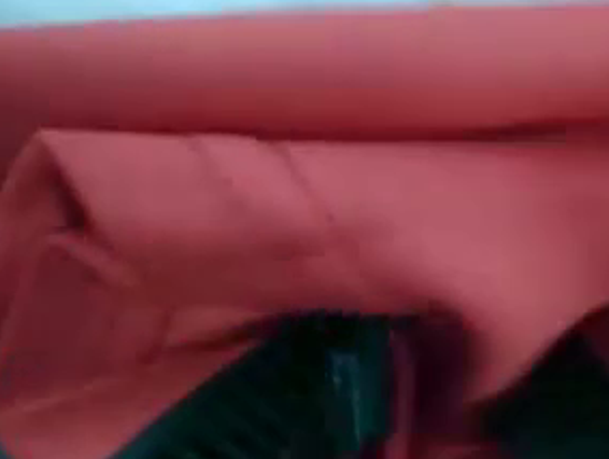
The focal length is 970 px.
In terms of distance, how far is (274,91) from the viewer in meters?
0.11

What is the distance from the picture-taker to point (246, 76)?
11.0cm

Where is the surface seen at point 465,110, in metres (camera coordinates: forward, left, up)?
(0.107, -0.018, 0.013)

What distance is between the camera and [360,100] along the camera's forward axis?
10.9 centimetres

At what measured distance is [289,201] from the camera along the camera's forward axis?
0.11 m

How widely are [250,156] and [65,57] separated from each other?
0.02 metres

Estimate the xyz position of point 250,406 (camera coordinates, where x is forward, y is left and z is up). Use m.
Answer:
(0.110, 0.006, -0.019)

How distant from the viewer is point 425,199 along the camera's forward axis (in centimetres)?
11.1

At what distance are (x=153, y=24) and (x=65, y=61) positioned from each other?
0.01 m

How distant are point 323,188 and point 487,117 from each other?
0.02m

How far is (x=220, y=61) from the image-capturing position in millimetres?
110

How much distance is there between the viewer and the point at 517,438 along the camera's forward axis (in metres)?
0.10

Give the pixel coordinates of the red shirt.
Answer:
[386,216]

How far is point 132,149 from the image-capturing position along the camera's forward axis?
0.12 metres
